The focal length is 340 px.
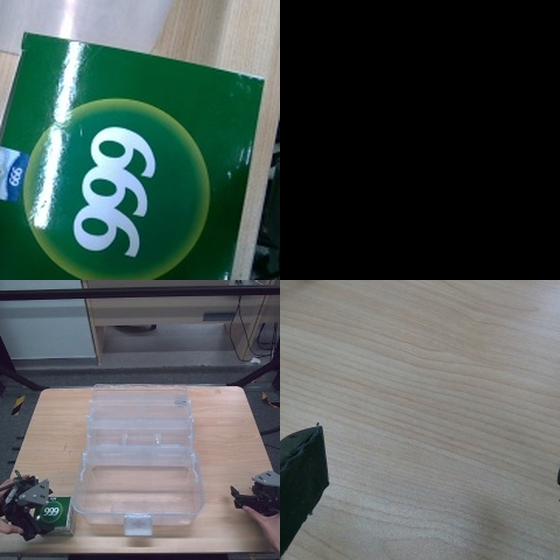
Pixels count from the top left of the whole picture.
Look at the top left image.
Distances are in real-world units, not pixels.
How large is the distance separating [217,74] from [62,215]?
6.3 cm

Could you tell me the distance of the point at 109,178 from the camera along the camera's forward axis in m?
0.098

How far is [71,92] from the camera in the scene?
0.100 metres

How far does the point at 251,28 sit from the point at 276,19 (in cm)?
1.4

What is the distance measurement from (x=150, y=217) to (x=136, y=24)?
7.9cm

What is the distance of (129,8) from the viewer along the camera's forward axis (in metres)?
0.122

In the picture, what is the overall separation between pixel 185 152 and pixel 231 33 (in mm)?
113

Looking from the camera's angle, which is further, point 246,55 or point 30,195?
point 246,55

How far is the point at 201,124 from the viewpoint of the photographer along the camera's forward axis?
10.4 cm

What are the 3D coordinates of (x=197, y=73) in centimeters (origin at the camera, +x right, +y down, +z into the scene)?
(1.7, -2.0, 10.7)

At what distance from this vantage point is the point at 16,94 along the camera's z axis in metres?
0.098

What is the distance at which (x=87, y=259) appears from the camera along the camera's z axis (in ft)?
0.306

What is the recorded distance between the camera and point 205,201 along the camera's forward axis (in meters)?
0.101

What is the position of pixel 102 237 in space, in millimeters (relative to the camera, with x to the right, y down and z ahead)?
(-11, 28, 95)

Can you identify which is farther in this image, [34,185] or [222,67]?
[222,67]

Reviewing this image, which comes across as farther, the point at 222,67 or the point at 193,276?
the point at 222,67

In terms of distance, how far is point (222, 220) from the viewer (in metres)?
0.100

